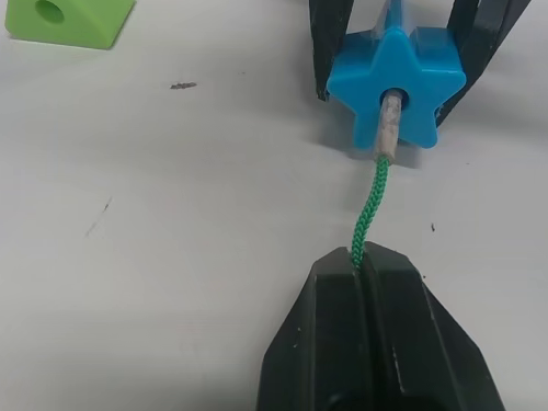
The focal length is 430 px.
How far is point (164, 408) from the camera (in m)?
0.08
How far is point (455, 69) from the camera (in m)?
0.10
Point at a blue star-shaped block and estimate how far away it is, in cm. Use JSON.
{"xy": [400, 56], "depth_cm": 9.6}
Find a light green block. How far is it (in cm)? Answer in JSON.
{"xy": [67, 1], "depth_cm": 11.8}
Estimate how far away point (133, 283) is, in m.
0.09
